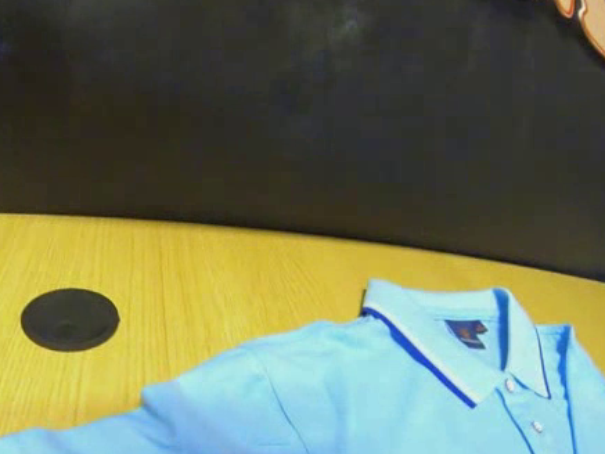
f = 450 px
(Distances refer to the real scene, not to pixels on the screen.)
Length of the straight line joining the spot at column 321, row 229 and the spot at column 368, row 296? Tell me briefly. -> About 9.3 centimetres.
From the camera, how far is the spot at column 161, row 20? Tell me briefly. -> Maybe 24.7 centimetres.
What depth does the camera see the spot at column 258, row 68 at? Tell me briefly. -> Its depth is about 28.6 centimetres.
